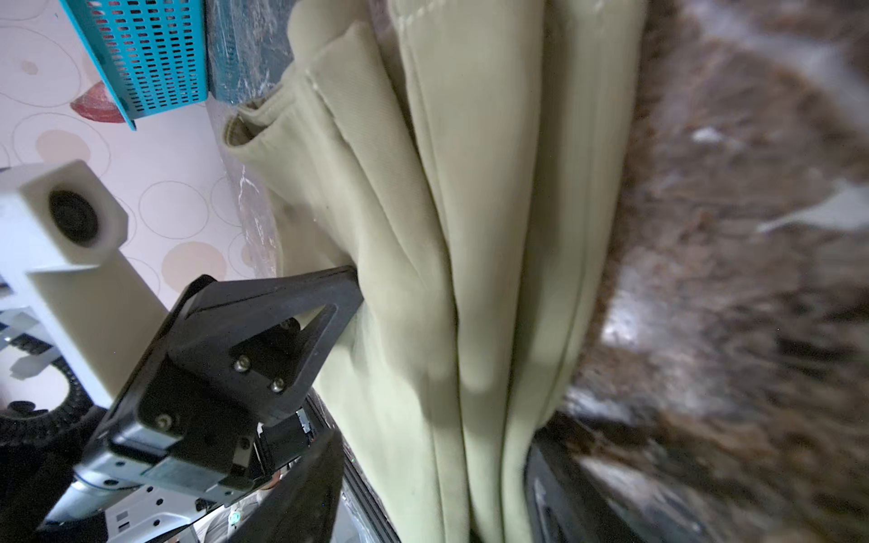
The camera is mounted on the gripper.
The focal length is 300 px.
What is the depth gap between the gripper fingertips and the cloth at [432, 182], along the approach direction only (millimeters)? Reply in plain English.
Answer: Along the gripper's pointing direction, the cloth at [432, 182] lies ahead of the fingertips by 16 mm.
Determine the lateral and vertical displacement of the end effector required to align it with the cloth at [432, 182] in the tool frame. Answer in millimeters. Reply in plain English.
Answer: The alignment correction needed for the cloth at [432, 182] in the tool frame is 1 mm to the right and 72 mm up.
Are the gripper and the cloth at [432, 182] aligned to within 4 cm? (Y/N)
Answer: N
